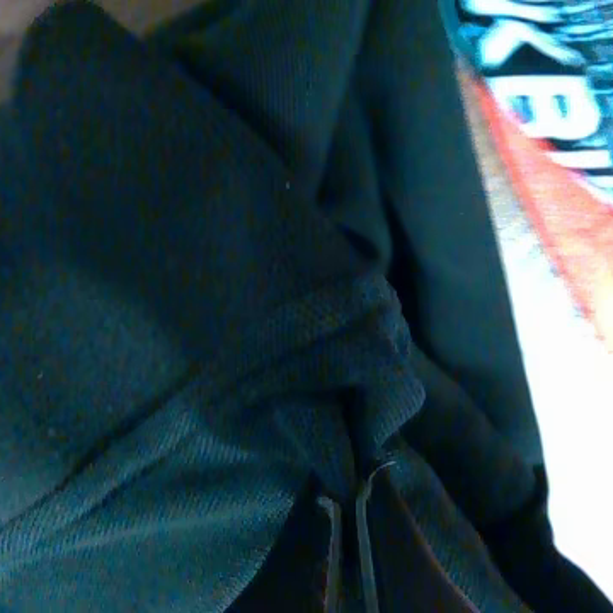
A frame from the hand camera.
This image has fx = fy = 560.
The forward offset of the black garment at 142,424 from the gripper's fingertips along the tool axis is 1.2 inches.
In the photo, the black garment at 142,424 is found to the left of the gripper.
